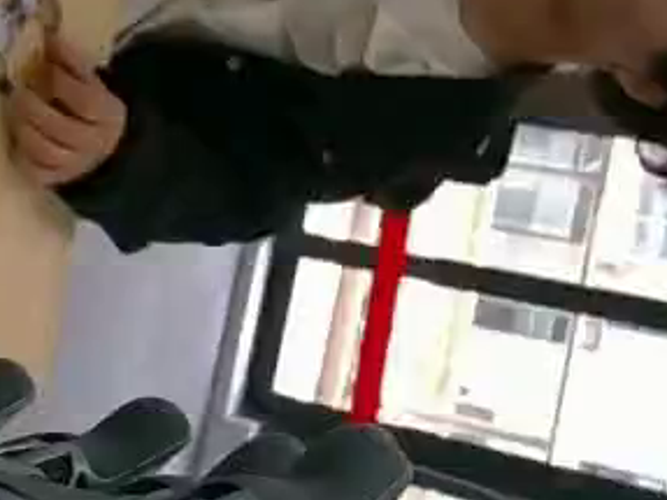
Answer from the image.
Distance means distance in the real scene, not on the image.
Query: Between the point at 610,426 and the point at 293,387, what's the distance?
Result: 1.13 metres or so.
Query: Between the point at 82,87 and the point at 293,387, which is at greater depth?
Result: The point at 293,387 is more distant.
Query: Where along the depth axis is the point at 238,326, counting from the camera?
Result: I'd estimate 3.68 metres.
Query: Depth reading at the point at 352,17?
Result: Estimated at 0.98 metres.
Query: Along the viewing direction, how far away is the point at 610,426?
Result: Its depth is about 3.56 metres.
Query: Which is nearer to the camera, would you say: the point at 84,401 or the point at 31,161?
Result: Should be the point at 31,161.
